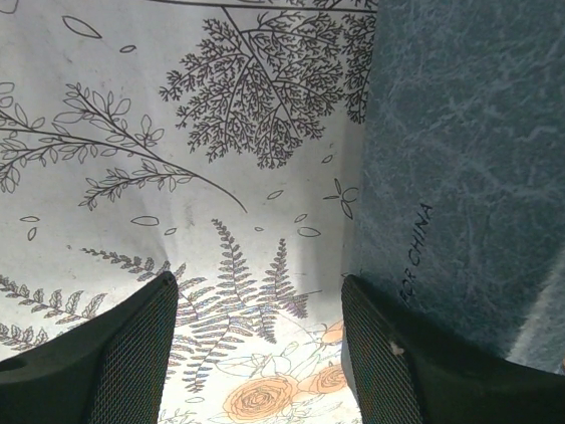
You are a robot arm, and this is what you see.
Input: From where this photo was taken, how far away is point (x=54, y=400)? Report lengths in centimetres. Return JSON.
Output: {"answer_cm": 6.1}
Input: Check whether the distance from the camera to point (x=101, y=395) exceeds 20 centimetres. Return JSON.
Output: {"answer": false}
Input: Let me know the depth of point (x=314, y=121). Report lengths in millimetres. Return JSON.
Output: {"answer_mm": 137}
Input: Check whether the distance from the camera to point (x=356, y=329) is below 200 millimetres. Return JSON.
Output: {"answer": true}
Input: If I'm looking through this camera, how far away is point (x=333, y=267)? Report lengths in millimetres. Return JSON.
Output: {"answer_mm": 179}
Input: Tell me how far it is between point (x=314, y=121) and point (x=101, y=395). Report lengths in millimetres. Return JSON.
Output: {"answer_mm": 96}
